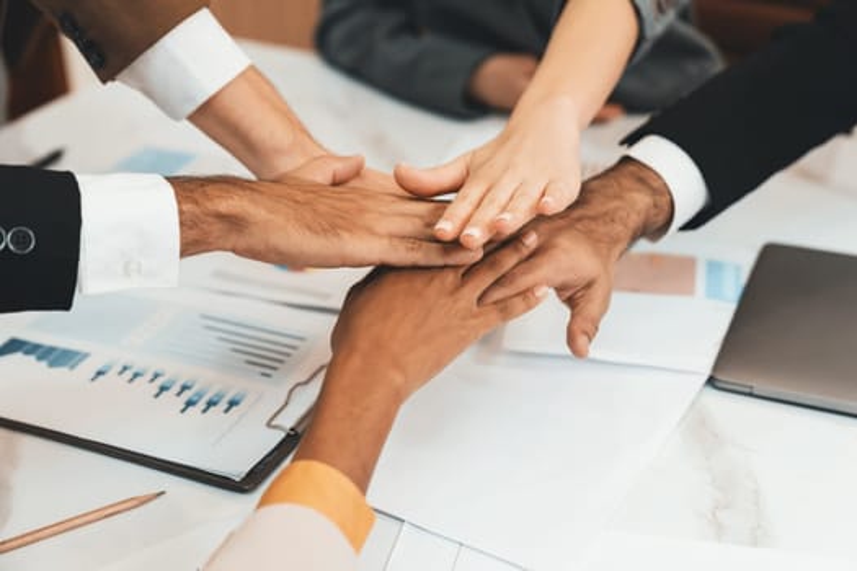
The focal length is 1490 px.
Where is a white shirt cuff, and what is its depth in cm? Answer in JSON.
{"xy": [186, 66], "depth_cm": 126.4}
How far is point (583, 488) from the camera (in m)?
1.014
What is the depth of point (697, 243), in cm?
132.1
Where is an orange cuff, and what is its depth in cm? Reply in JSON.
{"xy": [324, 498], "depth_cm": 92.2}
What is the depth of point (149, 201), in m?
1.044
